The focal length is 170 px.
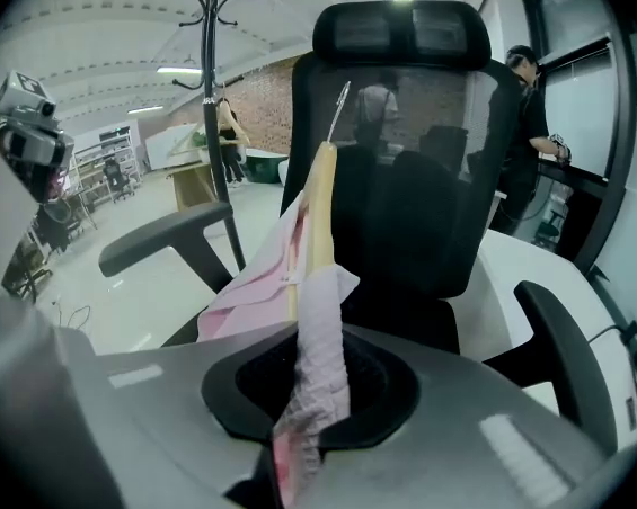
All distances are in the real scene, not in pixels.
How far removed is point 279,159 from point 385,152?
295.2 cm

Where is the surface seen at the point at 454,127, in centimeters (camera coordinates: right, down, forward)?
(25.8, -23.3, 21.6)

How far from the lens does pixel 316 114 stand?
332 mm

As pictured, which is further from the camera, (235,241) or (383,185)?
(235,241)

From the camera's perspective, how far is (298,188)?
38.1 centimetres

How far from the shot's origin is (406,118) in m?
0.254

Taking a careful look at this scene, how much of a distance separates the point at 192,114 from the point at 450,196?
670.8 centimetres

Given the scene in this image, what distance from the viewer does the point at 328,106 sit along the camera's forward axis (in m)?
0.311

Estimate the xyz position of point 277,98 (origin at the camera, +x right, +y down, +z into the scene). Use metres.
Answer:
(-0.800, -3.035, 2.501)

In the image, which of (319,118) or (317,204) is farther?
(319,118)

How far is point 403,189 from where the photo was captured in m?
0.310

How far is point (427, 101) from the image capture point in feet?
0.721

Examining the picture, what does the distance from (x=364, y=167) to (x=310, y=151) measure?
138 mm

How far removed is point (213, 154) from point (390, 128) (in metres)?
0.626

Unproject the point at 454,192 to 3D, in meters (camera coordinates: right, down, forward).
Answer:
(0.262, -0.116, 0.260)

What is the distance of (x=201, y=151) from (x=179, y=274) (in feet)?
2.981

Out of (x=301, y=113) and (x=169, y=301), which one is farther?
(x=169, y=301)

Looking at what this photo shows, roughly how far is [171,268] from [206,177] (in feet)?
2.700

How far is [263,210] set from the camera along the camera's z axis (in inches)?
79.98

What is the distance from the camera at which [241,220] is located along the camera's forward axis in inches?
71.44

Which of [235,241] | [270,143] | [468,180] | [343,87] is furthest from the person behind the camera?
[270,143]

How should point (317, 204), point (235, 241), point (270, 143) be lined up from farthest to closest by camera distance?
point (270, 143) > point (235, 241) > point (317, 204)

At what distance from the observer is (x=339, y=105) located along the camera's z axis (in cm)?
29.7
